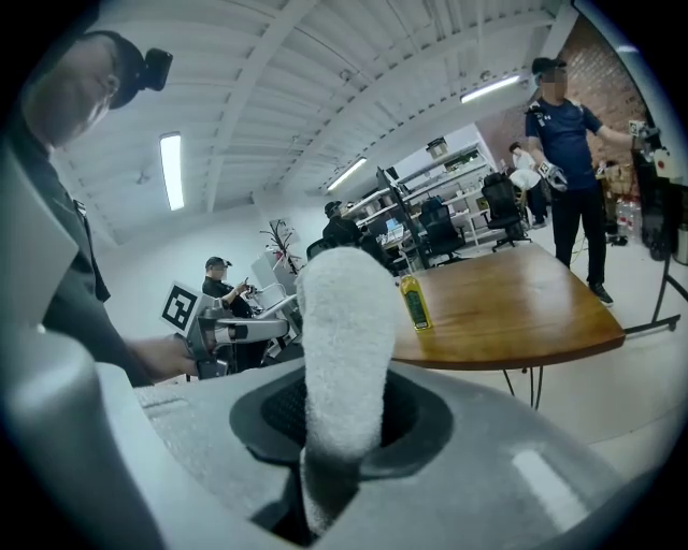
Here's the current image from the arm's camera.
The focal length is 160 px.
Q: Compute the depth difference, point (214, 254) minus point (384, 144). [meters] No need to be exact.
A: -0.6 metres.
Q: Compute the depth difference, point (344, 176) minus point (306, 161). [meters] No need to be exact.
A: 0.6 metres.
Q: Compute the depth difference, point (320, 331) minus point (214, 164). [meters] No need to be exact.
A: -1.4 metres.
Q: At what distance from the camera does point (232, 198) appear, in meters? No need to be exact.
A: 2.6 metres.
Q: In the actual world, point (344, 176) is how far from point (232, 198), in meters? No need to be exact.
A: 2.3 metres.
